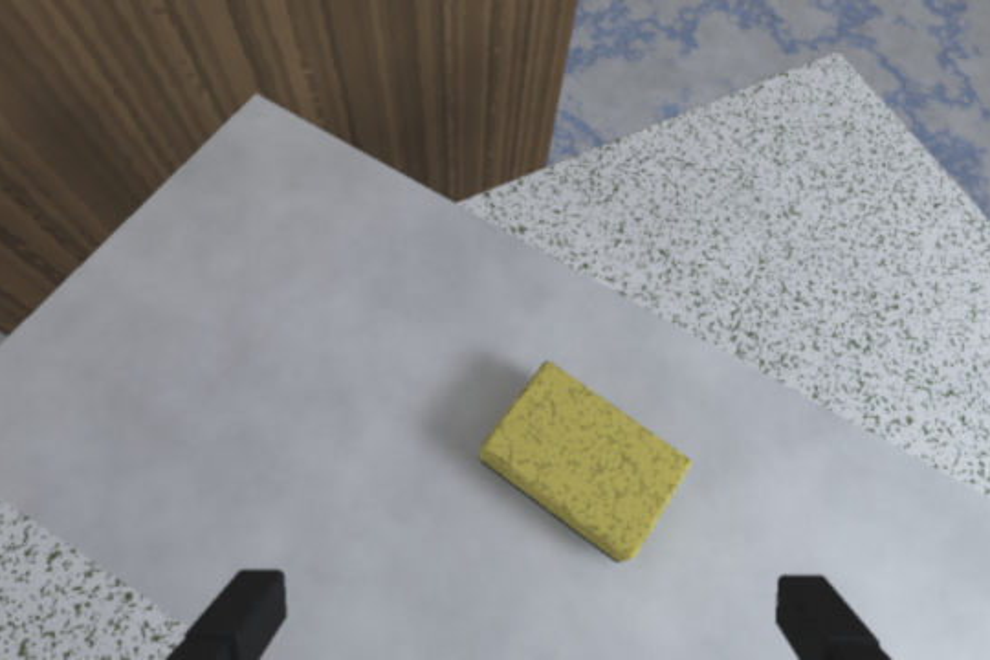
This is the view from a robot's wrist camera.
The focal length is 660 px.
Centering the tool tip on the sponge at 585,462 calls for a sideways translation of 27 mm right.
To aim the arm at the spot at 200,341, jog it 181 mm left and 19 mm up.
The spot at 15,567 sits 297 mm from the gripper's fingertips.
The axial distance from the jaws to the sponge at 585,462 is 175 mm.
